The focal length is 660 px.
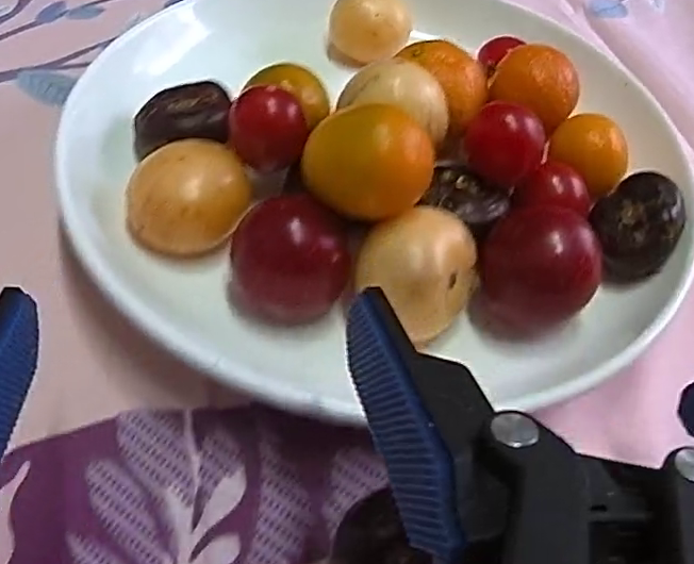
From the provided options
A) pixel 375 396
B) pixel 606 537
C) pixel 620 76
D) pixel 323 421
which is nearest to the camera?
pixel 606 537

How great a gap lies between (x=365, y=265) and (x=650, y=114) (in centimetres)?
16.6

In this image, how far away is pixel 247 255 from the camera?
195mm

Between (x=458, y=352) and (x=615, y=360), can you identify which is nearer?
(x=615, y=360)

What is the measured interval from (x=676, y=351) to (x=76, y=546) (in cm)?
21.3

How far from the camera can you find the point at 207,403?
20.2 cm

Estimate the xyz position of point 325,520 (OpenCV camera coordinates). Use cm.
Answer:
(-0.3, 7.0, 18.3)

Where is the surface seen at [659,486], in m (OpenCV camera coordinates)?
(0.045, 0.030, 0.082)

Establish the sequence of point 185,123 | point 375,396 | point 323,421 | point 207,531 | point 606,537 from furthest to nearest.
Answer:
point 185,123 → point 323,421 → point 207,531 → point 375,396 → point 606,537

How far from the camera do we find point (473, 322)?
8.71 inches

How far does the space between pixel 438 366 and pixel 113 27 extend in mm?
316

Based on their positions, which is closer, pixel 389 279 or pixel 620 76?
pixel 389 279

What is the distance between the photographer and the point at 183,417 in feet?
0.649

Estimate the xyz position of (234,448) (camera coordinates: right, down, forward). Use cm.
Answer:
(-3.2, 5.1, 19.4)

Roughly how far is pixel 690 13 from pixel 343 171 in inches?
13.47

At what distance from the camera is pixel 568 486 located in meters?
0.077

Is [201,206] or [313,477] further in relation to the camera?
[201,206]

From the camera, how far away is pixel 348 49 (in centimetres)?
30.6

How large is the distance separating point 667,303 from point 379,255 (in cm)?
9.8

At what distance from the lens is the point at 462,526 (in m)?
0.075

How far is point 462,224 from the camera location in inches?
8.14

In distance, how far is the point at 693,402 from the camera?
0.542 feet

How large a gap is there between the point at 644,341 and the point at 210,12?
9.59 inches
